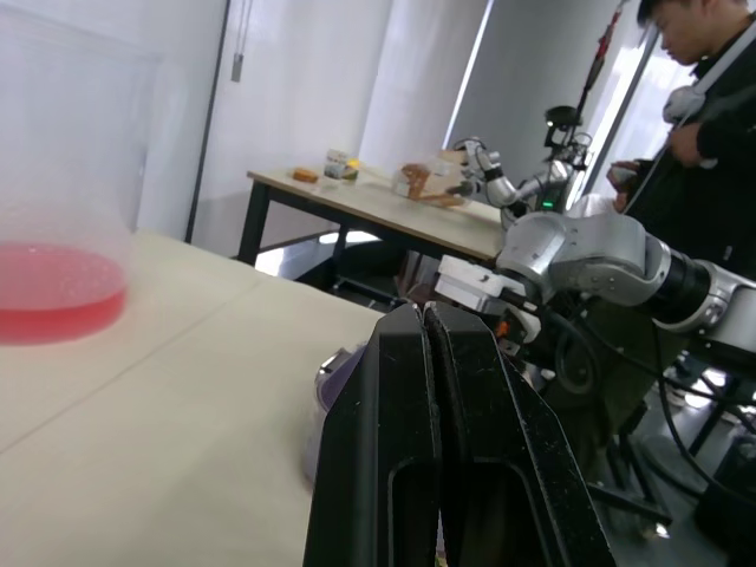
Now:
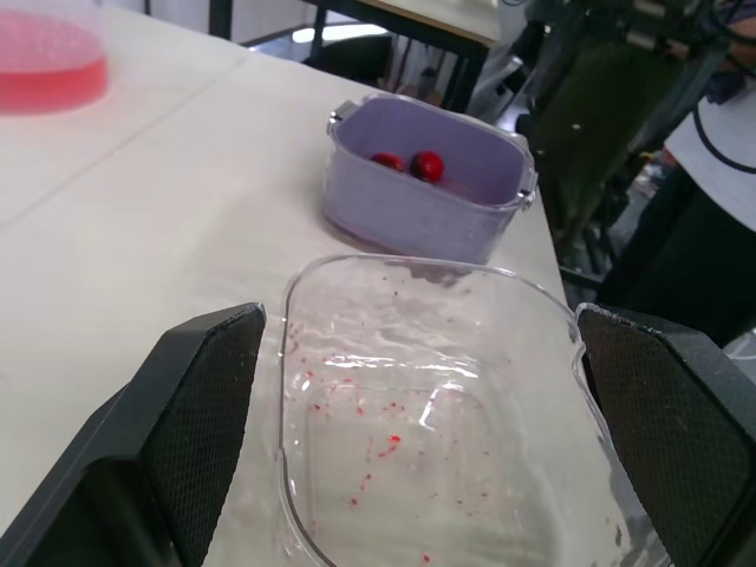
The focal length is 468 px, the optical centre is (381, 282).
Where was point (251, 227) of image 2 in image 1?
[223, 484]
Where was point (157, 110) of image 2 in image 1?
[161, 338]
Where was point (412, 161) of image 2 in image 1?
hidden
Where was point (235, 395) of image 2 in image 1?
on the gripper
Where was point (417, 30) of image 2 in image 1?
[427, 247]
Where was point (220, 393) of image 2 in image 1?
on the gripper
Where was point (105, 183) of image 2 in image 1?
[83, 426]
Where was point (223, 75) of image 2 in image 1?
[234, 300]
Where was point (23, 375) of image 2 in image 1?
out of view
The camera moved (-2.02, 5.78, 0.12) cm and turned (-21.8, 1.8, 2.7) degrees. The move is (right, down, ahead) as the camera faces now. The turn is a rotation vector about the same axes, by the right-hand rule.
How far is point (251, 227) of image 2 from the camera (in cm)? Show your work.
Same point in image 1: (223, 484)
Lens distortion: small
With the camera's turn undone = (223, 484) rotated by (21.8, -1.8, -2.7) degrees = (225, 303)
Parallax in y = 303 - 227 = 76 px
Pixels from centre = 303 - 282 = 21 px
Depth = (focal length * move down - pixels from centre * move ahead) / parallax = (468 * 5.78 - 21 * 0.12) / 76 = (2705.04 - 2.52) / 76 = 2702.52 / 76 = 35.6 cm
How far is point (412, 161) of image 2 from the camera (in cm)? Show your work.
Same point in image 1: hidden, so can't triangulate
Depth: about 44.0 cm
